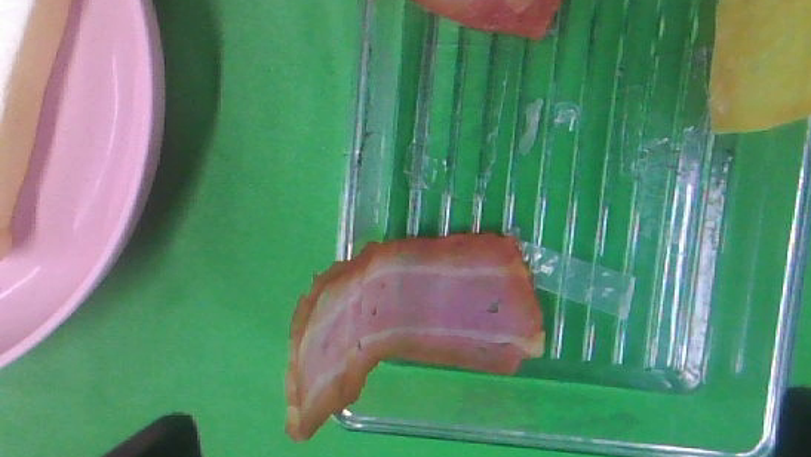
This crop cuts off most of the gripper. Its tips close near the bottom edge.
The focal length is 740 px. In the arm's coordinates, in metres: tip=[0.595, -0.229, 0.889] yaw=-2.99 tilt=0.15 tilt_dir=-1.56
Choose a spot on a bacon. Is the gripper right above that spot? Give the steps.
Bacon: pixel (449, 300)
Where the gripper would land: (457, 268)
Error right in the image ≈ -0.002 m
Error up in the image ≈ -0.011 m
Image right, in the arm's axes = (cos(yaw), sin(yaw)) = (cos(-2.99), sin(-2.99)) = (-0.989, -0.151)
Image up, in the arm's axes = (-sin(yaw), cos(yaw)) = (0.151, -0.989)
Move = error right × image right + error up × image up = -0.002 × (-0.989, -0.151) + (-0.011) × (0.151, -0.989) = (0.000, 0.011) m
Goal = tip + move = (0.595, -0.229) + (0.000, 0.011) = (0.595, -0.218) m
Distance to move = √(0.000² + 0.011²) = 0.011 m
Lined up (within 0.02 m)? 0.011 < 0.02, so yes
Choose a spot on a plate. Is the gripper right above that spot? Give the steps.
Plate: pixel (86, 186)
Where the gripper would land: (457, 268)
Error right in the image ≈ -0.124 m
Error up in the image ≈ 0.026 m
Image right, in the arm's axes = (cos(yaw), sin(yaw)) = (cos(-2.99), sin(-2.99)) = (-0.989, -0.151)
Image up, in the arm's axes = (-sin(yaw), cos(yaw)) = (0.151, -0.989)
Move = error right × image right + error up × image up = -0.124 × (-0.989, -0.151) + 0.026 × (0.151, -0.989) = (0.127, -0.007) m
Goal = tip + move = (0.595, -0.229) + (0.127, -0.007) = (0.722, -0.236) m
Distance to move = √(0.127² + (-0.007)²) = 0.127 m
Lined up (within 0.02 m)? 0.127 ≥ 0.02, so no
